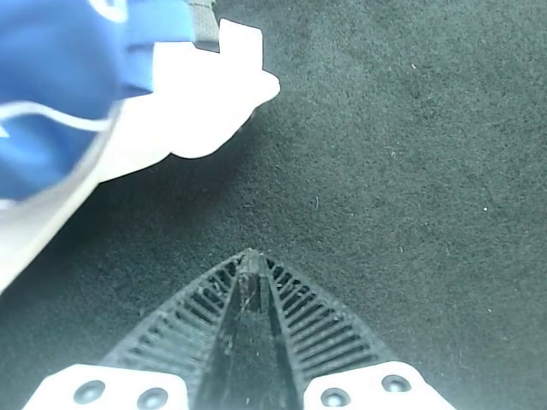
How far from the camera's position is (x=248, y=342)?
13.8cm

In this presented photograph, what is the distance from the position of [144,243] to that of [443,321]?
11.4cm

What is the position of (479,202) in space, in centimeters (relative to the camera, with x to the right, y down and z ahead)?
(8.0, 0.1, 14.9)

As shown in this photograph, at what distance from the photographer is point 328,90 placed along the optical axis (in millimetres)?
155

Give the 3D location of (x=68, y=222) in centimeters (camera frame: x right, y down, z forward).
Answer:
(-7.6, 0.9, 14.7)

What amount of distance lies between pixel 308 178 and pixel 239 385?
7.9cm

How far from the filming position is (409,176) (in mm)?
150

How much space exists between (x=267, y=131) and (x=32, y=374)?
12.5cm

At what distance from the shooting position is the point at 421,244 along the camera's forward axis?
0.146 meters

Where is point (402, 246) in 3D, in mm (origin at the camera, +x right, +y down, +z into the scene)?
(50, 18, 146)

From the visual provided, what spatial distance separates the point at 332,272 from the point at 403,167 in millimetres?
49

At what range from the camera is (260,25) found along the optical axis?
159 millimetres

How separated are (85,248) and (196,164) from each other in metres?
0.052

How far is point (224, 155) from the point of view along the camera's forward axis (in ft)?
0.497

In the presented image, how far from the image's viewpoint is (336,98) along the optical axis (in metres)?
0.155

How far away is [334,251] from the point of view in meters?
0.146

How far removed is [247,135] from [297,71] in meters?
0.033

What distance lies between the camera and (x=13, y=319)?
143 mm
